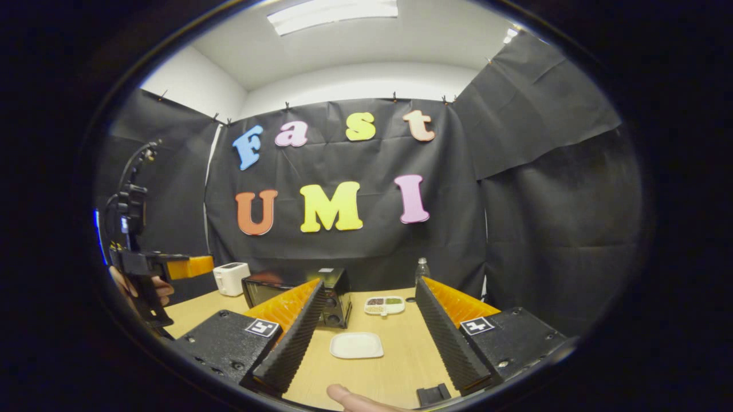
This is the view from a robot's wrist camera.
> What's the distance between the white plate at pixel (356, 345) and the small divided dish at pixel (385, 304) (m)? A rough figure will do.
0.27 metres
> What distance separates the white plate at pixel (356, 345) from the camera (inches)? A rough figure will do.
15 inches
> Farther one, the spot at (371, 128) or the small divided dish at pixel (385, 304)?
the spot at (371, 128)
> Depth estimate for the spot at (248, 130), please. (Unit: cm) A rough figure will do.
107 centimetres
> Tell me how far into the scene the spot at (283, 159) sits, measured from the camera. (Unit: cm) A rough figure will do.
108 centimetres
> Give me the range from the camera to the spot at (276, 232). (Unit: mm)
1007 millimetres
